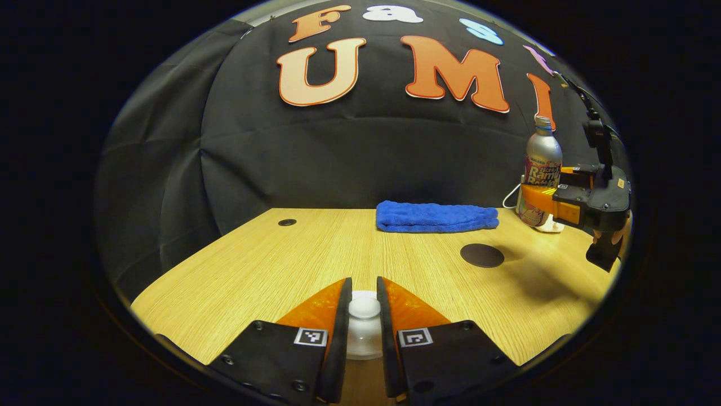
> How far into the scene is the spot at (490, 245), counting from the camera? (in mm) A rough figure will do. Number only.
322
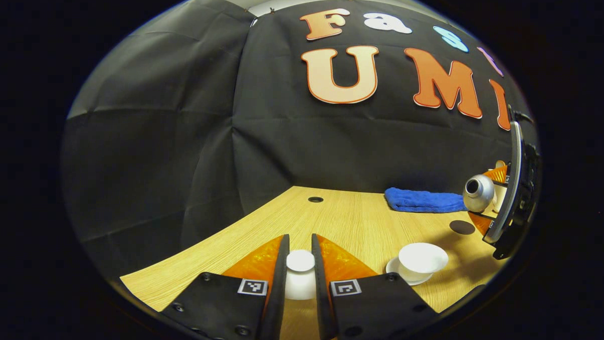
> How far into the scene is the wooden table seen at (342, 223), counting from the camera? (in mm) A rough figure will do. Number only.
397
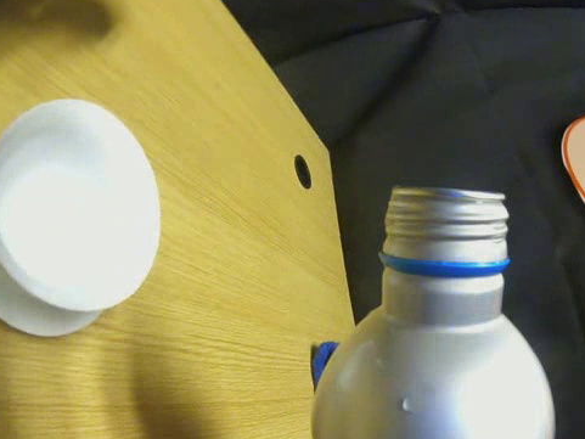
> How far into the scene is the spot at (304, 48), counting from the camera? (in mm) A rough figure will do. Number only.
676
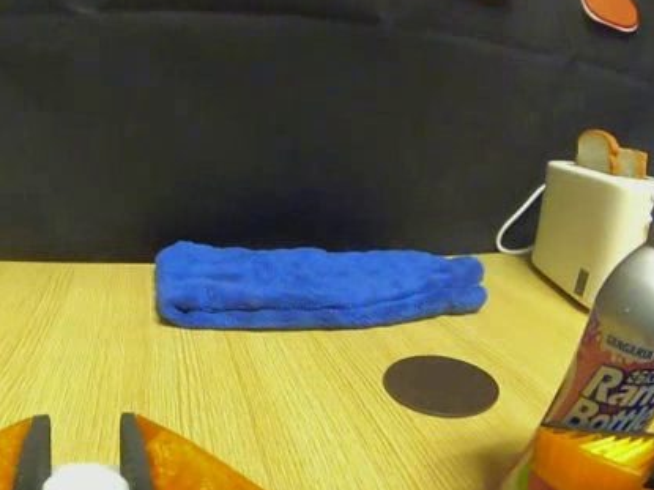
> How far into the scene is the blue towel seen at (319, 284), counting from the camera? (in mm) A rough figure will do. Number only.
514
